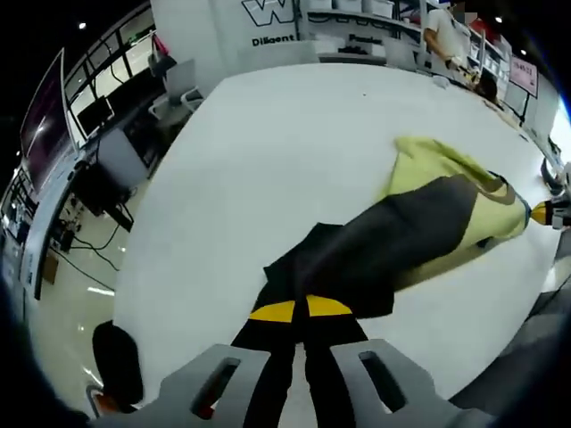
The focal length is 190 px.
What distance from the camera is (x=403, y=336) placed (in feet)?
0.38

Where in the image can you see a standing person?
(442, 31)

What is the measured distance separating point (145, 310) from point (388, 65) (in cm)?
215.4

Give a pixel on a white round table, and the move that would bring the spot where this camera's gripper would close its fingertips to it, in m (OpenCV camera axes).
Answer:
(268,169), offset (-0.027, -0.110, 0.125)

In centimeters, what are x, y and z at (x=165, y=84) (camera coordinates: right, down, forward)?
(-140.7, -147.0, 140.6)

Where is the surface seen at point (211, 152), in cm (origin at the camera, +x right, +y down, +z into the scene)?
(-13.8, -10.9, 29.9)

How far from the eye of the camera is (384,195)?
202mm

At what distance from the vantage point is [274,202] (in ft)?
0.70

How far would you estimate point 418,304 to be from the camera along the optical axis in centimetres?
12.8

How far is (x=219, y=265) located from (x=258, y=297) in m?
0.05

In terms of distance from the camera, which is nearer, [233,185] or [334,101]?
[233,185]

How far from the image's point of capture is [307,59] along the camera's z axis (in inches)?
32.18

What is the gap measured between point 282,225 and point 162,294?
0.16 metres

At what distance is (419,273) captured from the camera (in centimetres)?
14.4

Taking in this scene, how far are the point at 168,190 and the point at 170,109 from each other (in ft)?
6.71

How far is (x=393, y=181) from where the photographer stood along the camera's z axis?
194mm

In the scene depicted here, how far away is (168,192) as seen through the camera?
25.4cm

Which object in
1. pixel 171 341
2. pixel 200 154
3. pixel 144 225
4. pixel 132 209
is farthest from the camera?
pixel 132 209
